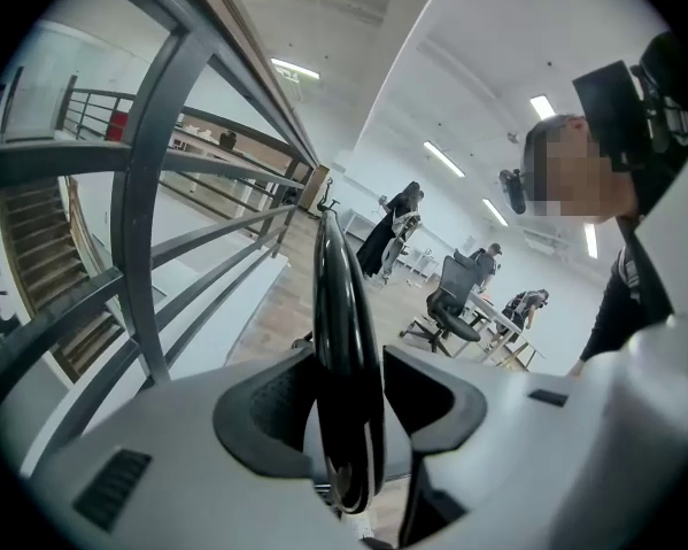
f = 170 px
Input: Say whether the point at (474,184) is located less than 8 metres from the camera that shot this. Yes or no?
Output: Yes.
Input: Assess if the point at (229,142) is at a larger distance from the camera than the point at (423,280). Yes or no?
Output: No.
Input: how far is it the point at (229,350) to the point at (476,195)
Roughly is fine. Use a full sentence.
Output: A straight line from the point at (229,350) to the point at (476,195) would be 6.8 metres long.
Input: is the camera less than 1.5 metres away from the point at (229,350)
Yes or no?
Output: Yes.
Input: In the actual world, the point at (388,243) is how far from the point at (229,142)? Roughly is fine. Use a full sentence.
Output: The direct distance between the point at (388,243) and the point at (229,142) works out to 4.2 metres.
Input: Let me know the depth of the point at (476,195). Roughly is fine. Use a full sentence.
Output: The depth of the point at (476,195) is 4.5 metres.
Input: Depth to the point at (508,279), please. Roughly is fine. Use a full sentence.
Output: The distance from the camera to the point at (508,279) is 4.3 metres.
Input: the depth at the point at (388,243)? Roughly is fine. Use a full sentence.
Output: The depth at the point at (388,243) is 2.4 metres.
